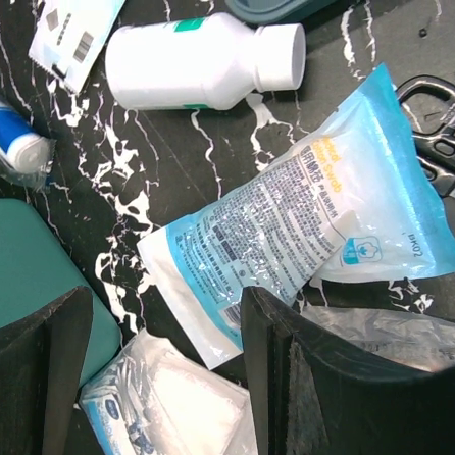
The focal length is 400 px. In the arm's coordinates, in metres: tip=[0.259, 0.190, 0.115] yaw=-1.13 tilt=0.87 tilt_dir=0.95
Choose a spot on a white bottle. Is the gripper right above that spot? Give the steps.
White bottle: at (194, 63)
Going straight down, the gripper lands at: (242, 261)
Error right in the picture ≈ -0.019 m
Error up in the picture ≈ 0.098 m
Picture right, in the arm's axes = (cos(yaw), sin(yaw)) = (cos(-1.13), sin(-1.13)) = (0.427, -0.904)
Picture up, in the arm's axes = (-sin(yaw), cos(yaw)) = (0.904, 0.427)
Move = error right · picture right + error up · picture up = -0.019 · (0.427, -0.904) + 0.098 · (0.904, 0.427) = (0.080, 0.059) m
Goal = tip + move = (0.259, 0.190) + (0.080, 0.059) = (0.339, 0.249) m
Distance to move = √(0.080² + 0.059²) = 0.099 m
Lined up (within 0.02 m)? 0.099 ≥ 0.02, so no
